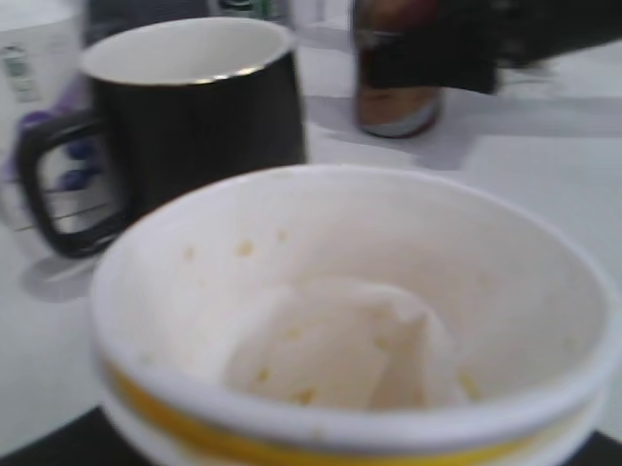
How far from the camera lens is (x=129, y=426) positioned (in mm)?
64

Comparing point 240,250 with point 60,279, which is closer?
point 240,250

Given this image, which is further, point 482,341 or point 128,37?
point 128,37

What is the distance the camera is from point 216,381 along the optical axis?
0.088 meters

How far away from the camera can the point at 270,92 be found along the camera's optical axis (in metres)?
0.162

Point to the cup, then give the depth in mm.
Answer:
(341, 320), 96 mm

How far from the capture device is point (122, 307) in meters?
0.070

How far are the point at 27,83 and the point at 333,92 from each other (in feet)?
0.672

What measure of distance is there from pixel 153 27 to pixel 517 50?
163mm

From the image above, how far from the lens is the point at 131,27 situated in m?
0.306

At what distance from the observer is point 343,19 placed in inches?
20.10

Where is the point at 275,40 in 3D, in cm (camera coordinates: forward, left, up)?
(18.7, 1.4, 6.9)

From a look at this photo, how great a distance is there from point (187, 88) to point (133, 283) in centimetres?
9.3

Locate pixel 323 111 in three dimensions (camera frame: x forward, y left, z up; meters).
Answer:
(0.327, -0.008, 0.073)

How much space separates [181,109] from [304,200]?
0.080 meters

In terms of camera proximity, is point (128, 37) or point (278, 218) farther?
point (128, 37)

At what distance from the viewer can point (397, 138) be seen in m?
0.287

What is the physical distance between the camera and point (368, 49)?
25.0 cm
